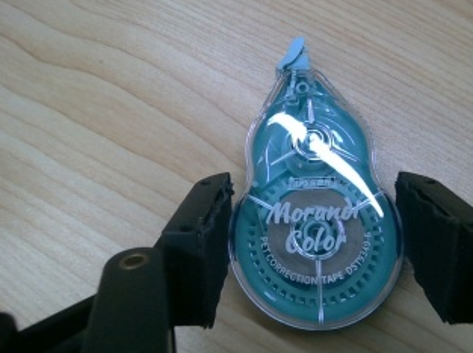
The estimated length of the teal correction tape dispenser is 62 millimetres.
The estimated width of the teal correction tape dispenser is 39 millimetres.
